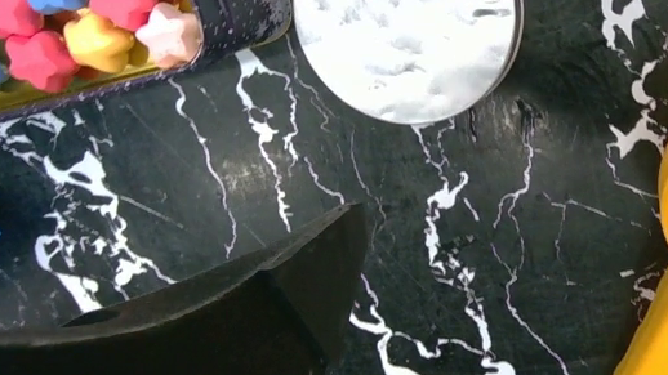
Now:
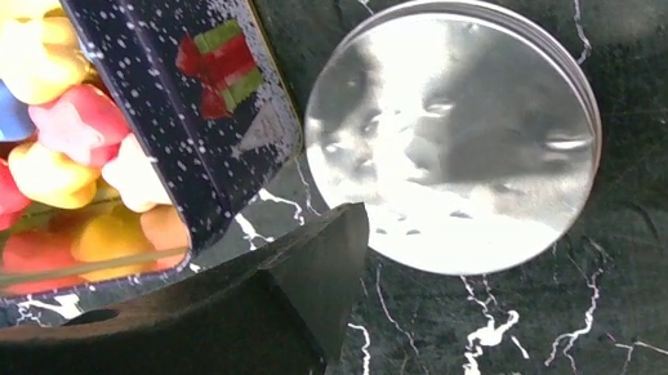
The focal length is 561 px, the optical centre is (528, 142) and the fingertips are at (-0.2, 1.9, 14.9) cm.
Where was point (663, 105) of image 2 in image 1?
out of view
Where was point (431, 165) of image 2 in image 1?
[390, 25]
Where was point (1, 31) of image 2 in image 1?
out of view
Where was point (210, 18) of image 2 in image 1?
out of view
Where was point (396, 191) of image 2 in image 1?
[363, 49]
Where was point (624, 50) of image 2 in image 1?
out of view
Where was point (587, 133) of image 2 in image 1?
out of view
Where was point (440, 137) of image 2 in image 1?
out of view
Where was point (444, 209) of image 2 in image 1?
[400, 63]
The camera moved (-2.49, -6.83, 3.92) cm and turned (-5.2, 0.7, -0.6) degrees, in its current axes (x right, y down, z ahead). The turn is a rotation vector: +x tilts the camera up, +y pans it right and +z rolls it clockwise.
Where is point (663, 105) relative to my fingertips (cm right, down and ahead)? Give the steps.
Match in image 1: out of view, so can't triangulate
Depth by eye: about 15.9 cm
Right of the camera = (x - centre x) * depth / focal length = (663 - 528) * 15.9 / 561 = 3.8 cm
Down from the camera = (y - centre y) * depth / focal length = (105 - 142) * 15.9 / 561 = -1.0 cm
Offset = (right, down, depth) - fingertips = (3.8, -1.0, 15.9) - (-0.2, 1.9, 14.9) = (4.0, -2.9, 1.0) cm
If I closed now, would that point be between the fingertips? no
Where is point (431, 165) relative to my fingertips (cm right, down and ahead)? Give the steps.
Match in image 1: (390, 25)
Lens distortion: small
Without the rotation = (390, 25) rotated by (5.2, -0.7, 0.6) degrees = (381, -31)
Parallax in y = -31 - 165 = -196 px
Pixels from centre = -31 - 142 = -173 px
Depth = (focal length * move down - pixels from centre * move ahead) / parallax = (561 * (-6.83) - (-173) * 3.92) / (-196) = (-3831.63 - (-678.16)) / (-196) = -3153.47 / (-196) = 16.1 cm
Right of the camera = (x - centre x) * depth / focal length = (431 - 528) * 16.1 / 561 = -2.8 cm
Down from the camera = (y - centre y) * depth / focal length = (165 - 142) * 16.1 / 561 = 0.7 cm
Offset = (right, down, depth) - fingertips = (-2.8, 0.7, 16.1) - (-0.2, 1.9, 14.9) = (-2.6, -1.2, 1.2) cm
If I closed now, would that point be between the fingertips? no
